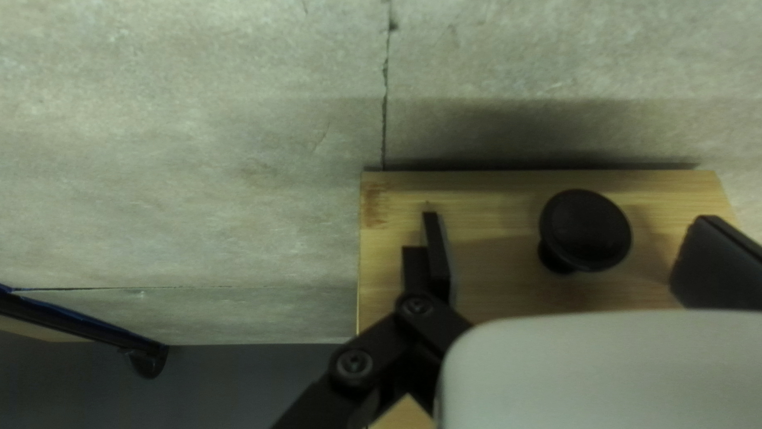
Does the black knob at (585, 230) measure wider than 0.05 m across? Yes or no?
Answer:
No.
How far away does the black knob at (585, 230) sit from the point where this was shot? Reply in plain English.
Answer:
The depth is 0.153 m.
